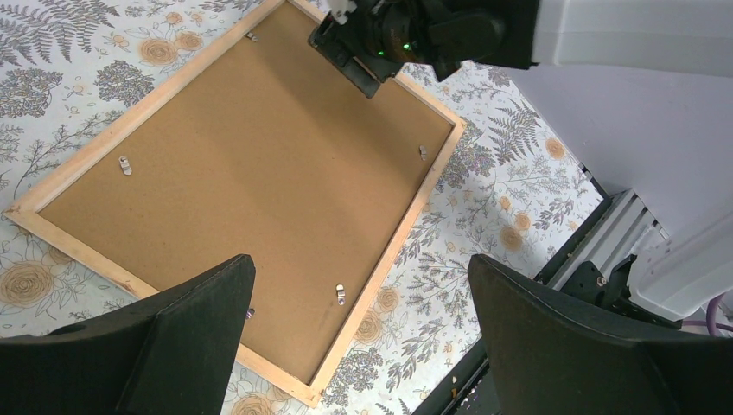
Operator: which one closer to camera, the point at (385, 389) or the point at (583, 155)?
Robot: The point at (385, 389).
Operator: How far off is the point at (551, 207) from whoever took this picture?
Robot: ~59.8 cm.
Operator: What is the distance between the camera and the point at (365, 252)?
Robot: ~44.9 cm.
